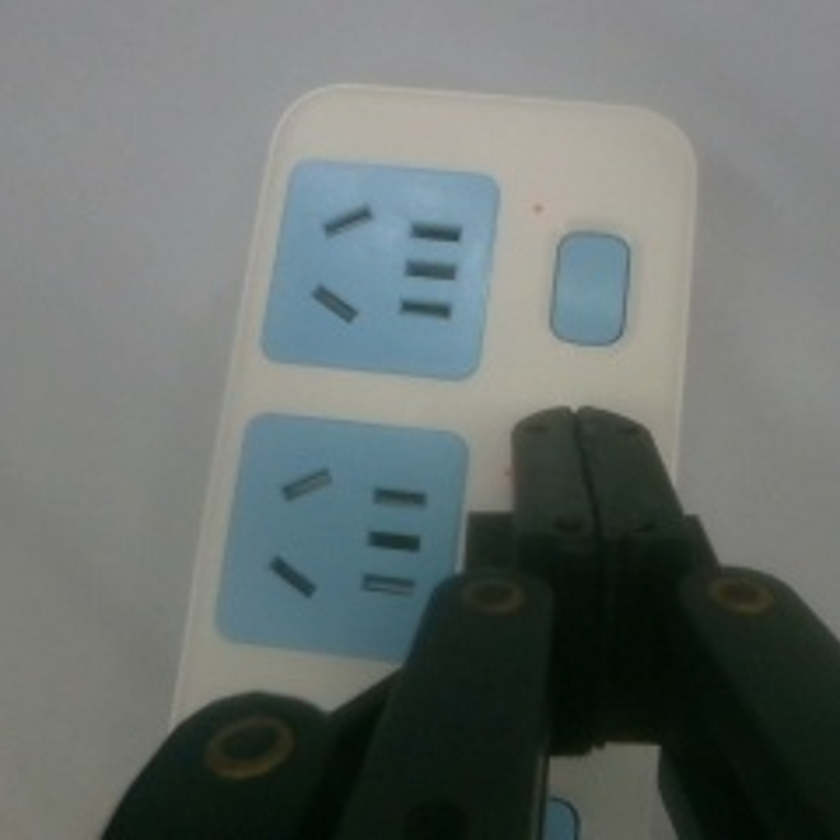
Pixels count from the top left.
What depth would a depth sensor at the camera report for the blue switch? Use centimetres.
11.9
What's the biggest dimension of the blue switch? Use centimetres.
1.8
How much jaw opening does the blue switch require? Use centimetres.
1.1
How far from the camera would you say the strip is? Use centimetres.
11.5
